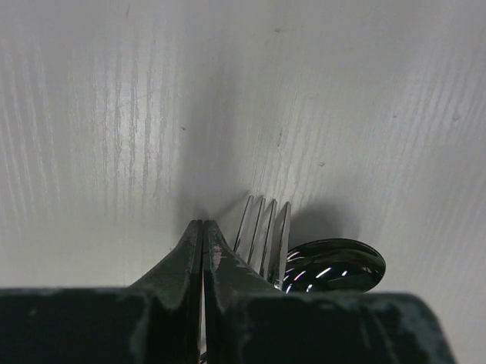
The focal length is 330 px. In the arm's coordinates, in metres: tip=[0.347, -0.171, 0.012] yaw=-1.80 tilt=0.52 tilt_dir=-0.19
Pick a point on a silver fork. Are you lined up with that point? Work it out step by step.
Silver fork: at (269, 269)
Spot straight below the gripper: (203, 226)
Error right in the image ≈ 0.029 m
Error up in the image ≈ -0.018 m
Image right, in the arm's axes = (cos(yaw), sin(yaw)) = (cos(-1.80), sin(-1.80)) = (-0.227, -0.974)
Image up, in the arm's axes = (-sin(yaw), cos(yaw)) = (0.974, -0.227)
Move = error right × image right + error up × image up = 0.029 × (-0.227, -0.974) + (-0.018) × (0.974, -0.227) = (-0.024, -0.024) m
Goal = tip + move = (0.347, -0.171) + (-0.024, -0.024) = (0.323, -0.195) m
Length of the move = √((-0.024)² + (-0.024)²) = 0.034 m
Lined up (within 0.02 m)? 0.034 ≥ 0.02, so no
